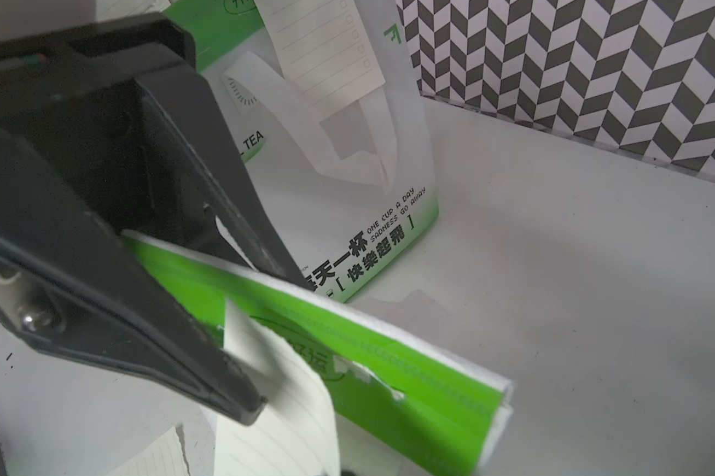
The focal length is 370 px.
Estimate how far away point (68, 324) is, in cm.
10.5
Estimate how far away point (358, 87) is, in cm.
27.0
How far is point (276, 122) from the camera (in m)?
0.263
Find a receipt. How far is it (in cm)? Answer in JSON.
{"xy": [320, 21], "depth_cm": 25.1}
